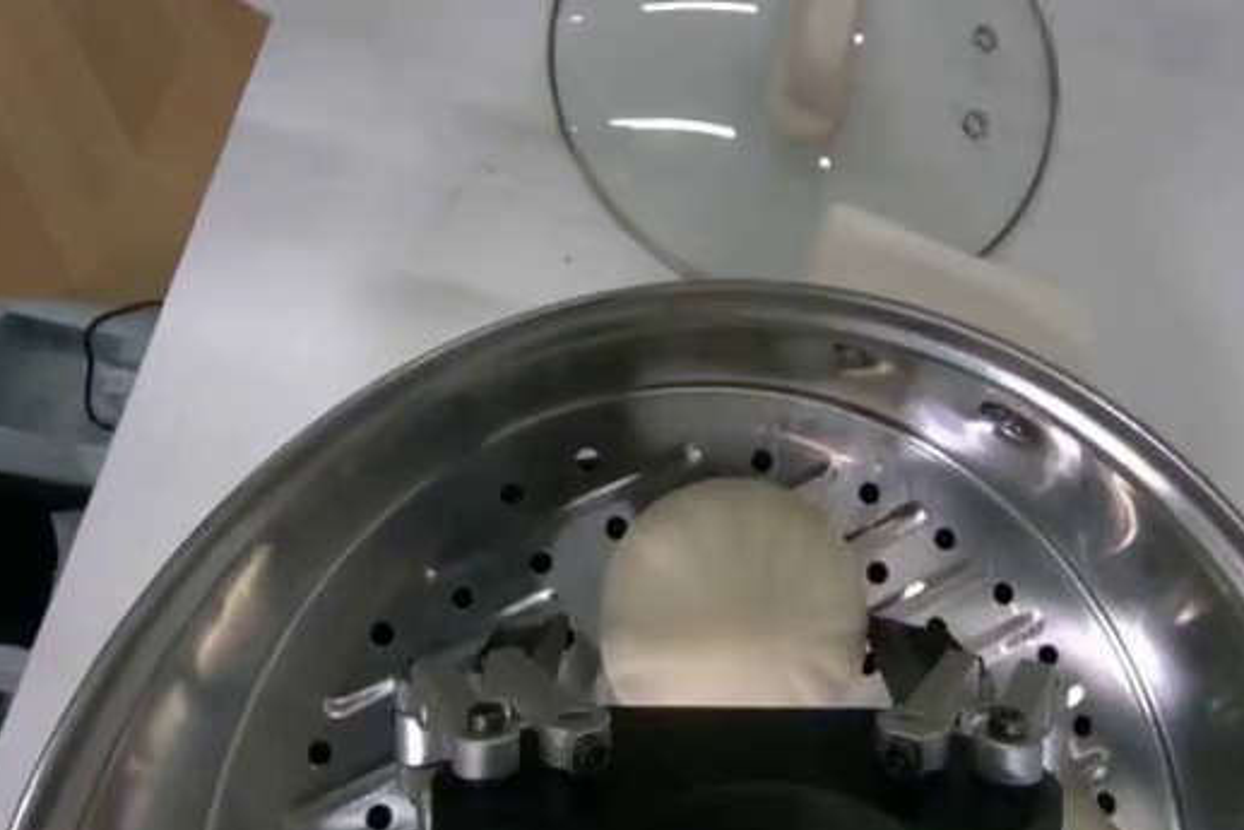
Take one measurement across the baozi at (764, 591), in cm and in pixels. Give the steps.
Actual size ≈ 8.1 cm
Edge pixels: (600, 591), (867, 591)
Apparent size = 867 - 600 = 267 px
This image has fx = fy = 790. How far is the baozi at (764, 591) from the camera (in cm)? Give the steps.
Distance from the camera = focal length · actual size / apparent size = 790 · 8.1 / 267 = 24.0 cm
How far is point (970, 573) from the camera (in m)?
0.247
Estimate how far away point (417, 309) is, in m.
0.397
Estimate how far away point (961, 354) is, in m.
0.193
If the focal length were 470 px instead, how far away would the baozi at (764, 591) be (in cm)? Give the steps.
Distance from the camera = focal length · actual size / apparent size = 470 · 8.1 / 267 = 14.3 cm
